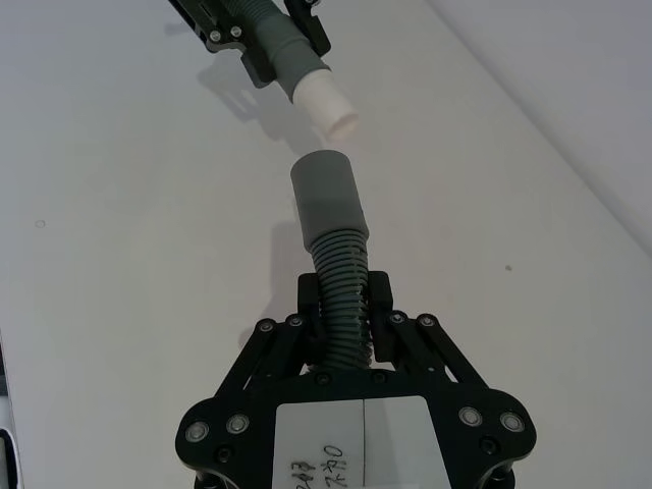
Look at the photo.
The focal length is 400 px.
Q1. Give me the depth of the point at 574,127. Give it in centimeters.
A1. around 38.4 centimeters

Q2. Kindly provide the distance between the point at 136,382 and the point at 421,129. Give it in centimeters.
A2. around 28.0 centimeters

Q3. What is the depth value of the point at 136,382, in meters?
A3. around 0.211 meters

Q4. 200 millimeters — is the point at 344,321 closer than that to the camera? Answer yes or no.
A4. yes

